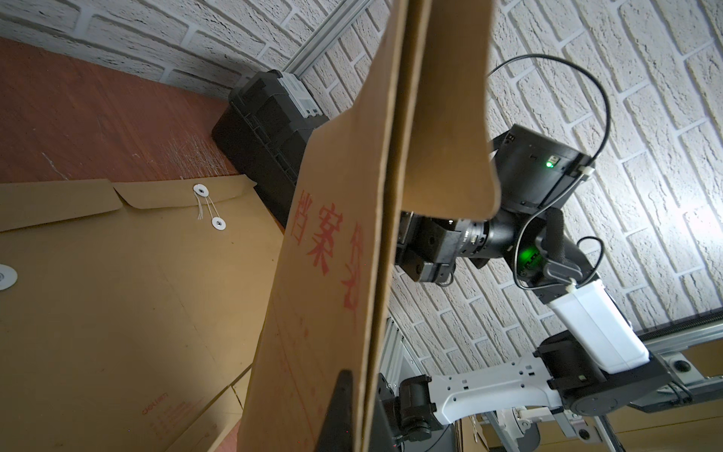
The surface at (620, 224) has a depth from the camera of 0.57 m.
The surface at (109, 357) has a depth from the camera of 0.26 m.
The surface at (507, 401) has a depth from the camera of 0.41 m.
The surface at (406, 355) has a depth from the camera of 0.79 m.
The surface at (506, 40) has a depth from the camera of 0.56 m.
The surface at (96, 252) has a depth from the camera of 0.29 m.
